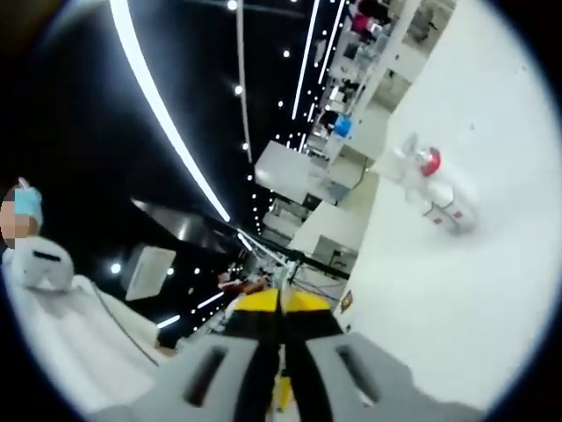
Camera-to-spot at (x=316, y=91) range? (in feet) Just the number. -> 15.0
Camera-to-spot at (x=385, y=338) range? (in feet) Just the number. -> 0.8
Camera-to-spot at (x=271, y=205) range? (in feet) Just the number. -> 16.9
Camera-to-spot at (x=294, y=102) range? (in feet) Just the number. -> 15.0
